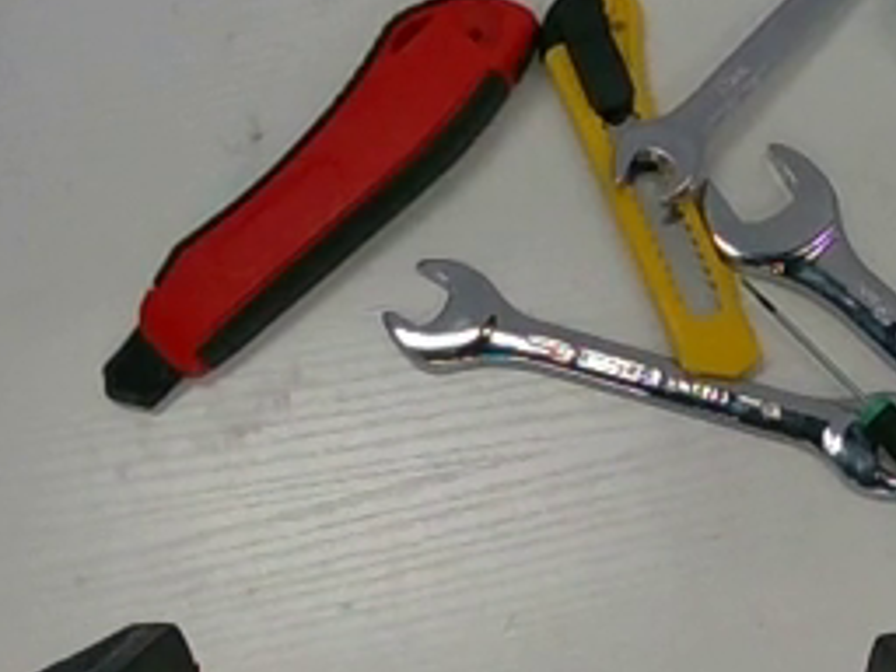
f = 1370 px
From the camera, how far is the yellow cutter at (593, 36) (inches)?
15.5 inches.
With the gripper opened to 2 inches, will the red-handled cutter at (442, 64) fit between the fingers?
Yes.
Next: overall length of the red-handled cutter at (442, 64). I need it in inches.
6.2 inches.
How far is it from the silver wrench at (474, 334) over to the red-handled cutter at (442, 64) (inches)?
3.0 inches.
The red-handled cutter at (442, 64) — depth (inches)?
15.1 inches.
